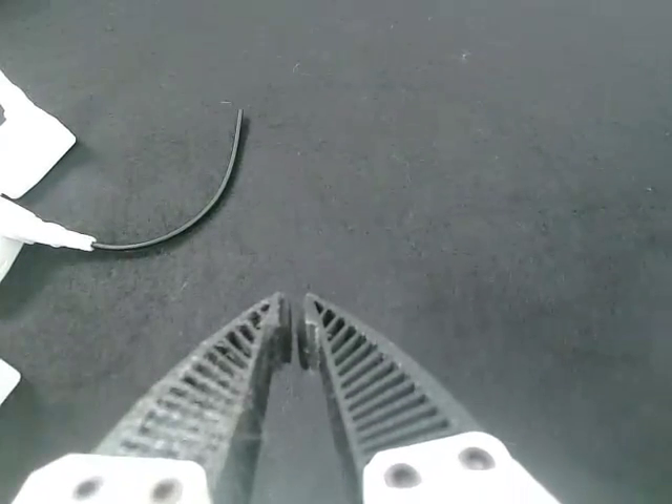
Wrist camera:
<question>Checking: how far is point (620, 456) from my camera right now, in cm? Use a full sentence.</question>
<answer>From the lens, point (620, 456) is about 19.4 cm away.</answer>
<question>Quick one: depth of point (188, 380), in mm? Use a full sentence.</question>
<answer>Point (188, 380) has a depth from the camera of 96 mm.</answer>
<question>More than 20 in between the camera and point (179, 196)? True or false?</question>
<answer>false</answer>
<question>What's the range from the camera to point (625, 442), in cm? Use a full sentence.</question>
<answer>In camera coordinates, point (625, 442) has a depth of 19.6 cm.</answer>
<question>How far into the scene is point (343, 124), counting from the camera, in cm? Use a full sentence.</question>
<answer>The distance from the camera to point (343, 124) is 27.3 cm.</answer>
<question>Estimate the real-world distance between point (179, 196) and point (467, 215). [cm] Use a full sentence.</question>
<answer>The distance separating point (179, 196) and point (467, 215) is roughly 15.4 cm.</answer>
